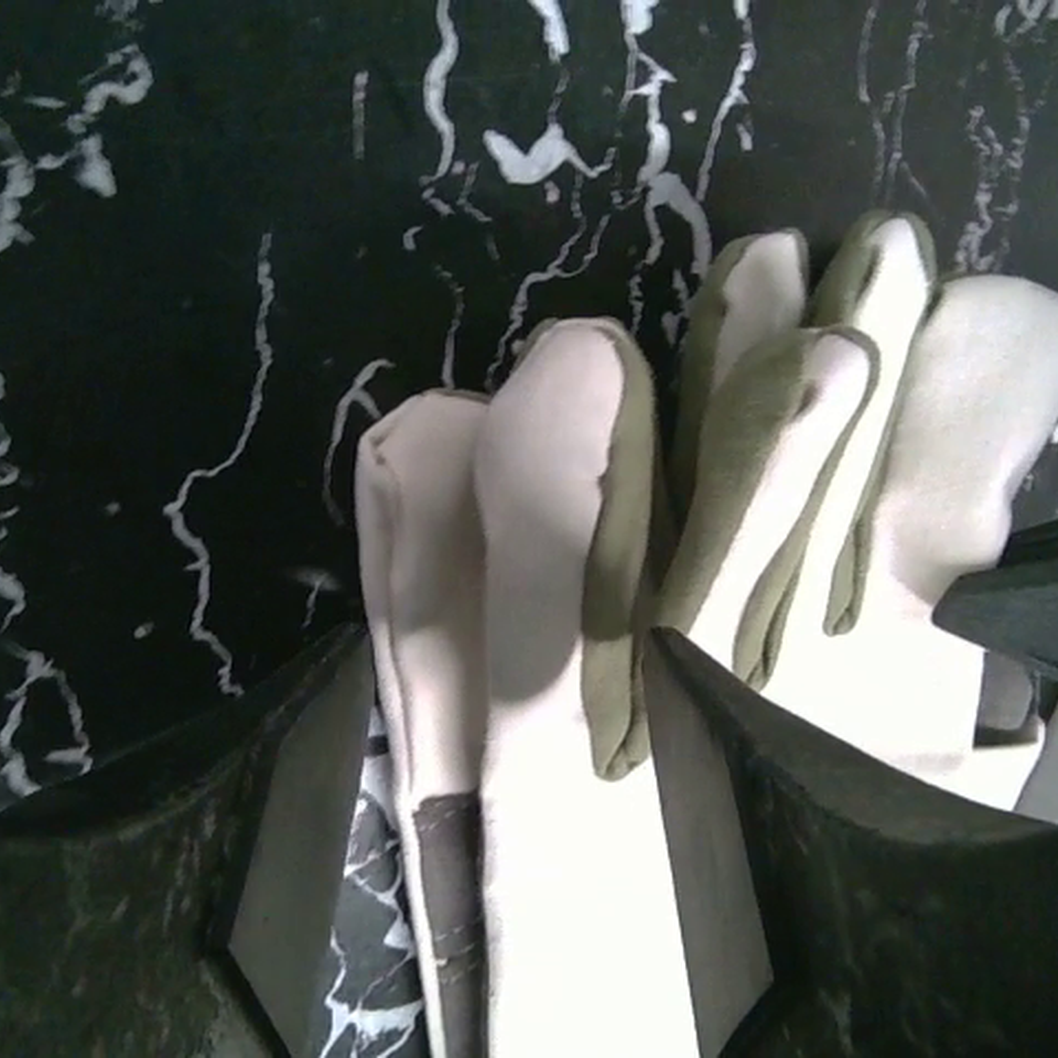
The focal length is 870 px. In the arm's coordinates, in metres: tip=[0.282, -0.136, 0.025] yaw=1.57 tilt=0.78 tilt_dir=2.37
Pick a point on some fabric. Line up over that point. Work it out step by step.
Fabric: pixel (417, 512)
Spot straight below the gripper: (505, 645)
Offset right in the picture ≈ -0.012 m
Offset up in the picture ≈ 0.024 m
Picture right, in the arm's axes = (cos(yaw), sin(yaw)) = (cos(1.57), sin(1.57)) = (0.001, 1.000)
Picture up, in the arm's axes = (-sin(yaw), cos(yaw)) = (-1.000, 0.001)
Move = offset right × picture right + offset up × picture up = -0.012 × (0.001, 1.000) + 0.024 × (-1.000, 0.001) = (-0.024, -0.012) m
Goal = tip + move = (0.282, -0.136) + (-0.024, -0.012) = (0.258, -0.148) m
Length of the move = √((-0.024)² + (-0.012)²) = 0.027 m
Lined up already (within 0.02 m)? 0.027 ≥ 0.02, so no
